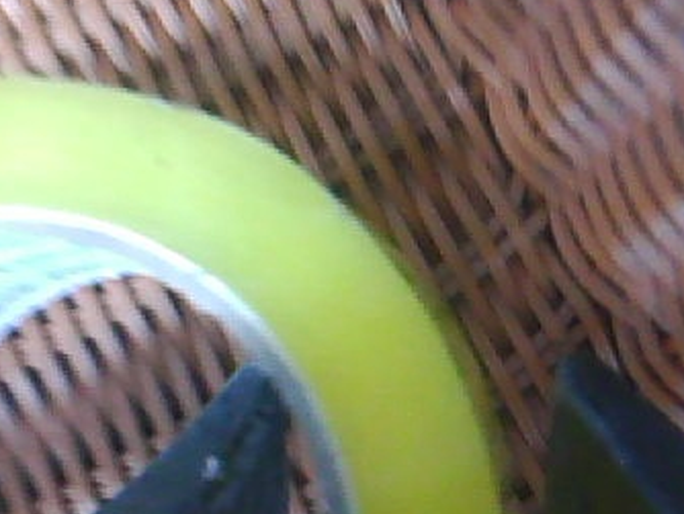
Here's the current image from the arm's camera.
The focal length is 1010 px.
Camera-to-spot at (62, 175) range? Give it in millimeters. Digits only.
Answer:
112
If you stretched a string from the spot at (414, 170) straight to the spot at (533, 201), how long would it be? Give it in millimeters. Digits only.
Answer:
20
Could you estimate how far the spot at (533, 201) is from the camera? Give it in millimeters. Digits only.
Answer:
159
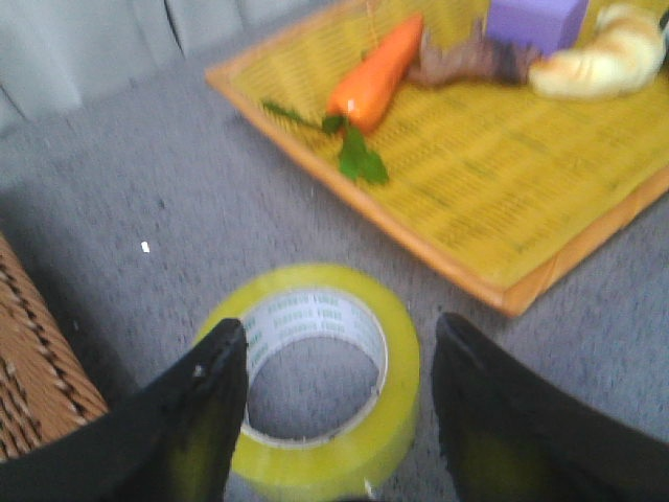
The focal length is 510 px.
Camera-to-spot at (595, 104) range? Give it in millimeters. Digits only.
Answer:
400
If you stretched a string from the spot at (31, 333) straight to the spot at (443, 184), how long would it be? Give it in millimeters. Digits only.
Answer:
263
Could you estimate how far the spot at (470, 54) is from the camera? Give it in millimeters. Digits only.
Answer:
417
